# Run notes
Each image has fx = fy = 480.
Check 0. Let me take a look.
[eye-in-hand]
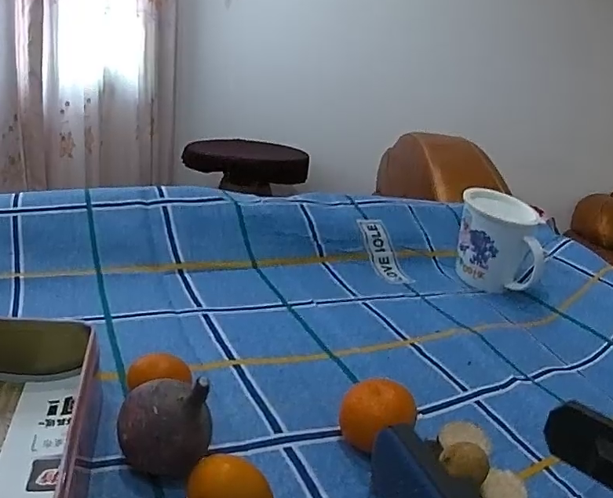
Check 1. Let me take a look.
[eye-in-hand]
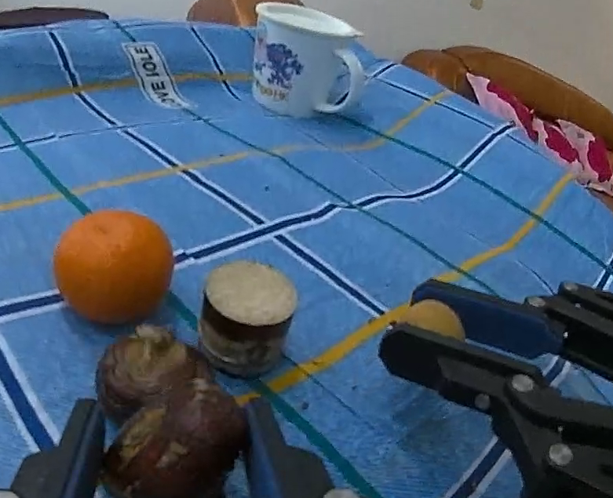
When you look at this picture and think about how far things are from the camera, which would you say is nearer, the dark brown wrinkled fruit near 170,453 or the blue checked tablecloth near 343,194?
The dark brown wrinkled fruit.

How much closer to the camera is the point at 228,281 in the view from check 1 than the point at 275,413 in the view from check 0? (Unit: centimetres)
11.3 centimeters.

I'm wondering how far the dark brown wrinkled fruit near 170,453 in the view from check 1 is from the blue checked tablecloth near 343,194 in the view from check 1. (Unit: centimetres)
Approximately 24.9 centimeters.

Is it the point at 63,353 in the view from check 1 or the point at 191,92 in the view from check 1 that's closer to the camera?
The point at 63,353 in the view from check 1.

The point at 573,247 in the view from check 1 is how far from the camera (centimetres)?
Approximately 35.6 centimeters.

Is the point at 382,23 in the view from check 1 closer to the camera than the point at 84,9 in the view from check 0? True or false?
False.

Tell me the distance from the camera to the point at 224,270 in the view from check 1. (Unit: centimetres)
Approximately 17.4 centimeters.

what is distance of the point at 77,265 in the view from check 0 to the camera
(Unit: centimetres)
Approximately 41.4 centimeters.

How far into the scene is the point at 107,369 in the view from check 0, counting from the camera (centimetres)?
Approximately 29.2 centimeters.

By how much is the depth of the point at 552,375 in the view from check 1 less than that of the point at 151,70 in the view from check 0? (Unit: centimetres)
196.8 centimeters.

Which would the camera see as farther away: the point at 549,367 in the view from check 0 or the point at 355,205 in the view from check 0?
The point at 355,205 in the view from check 0.

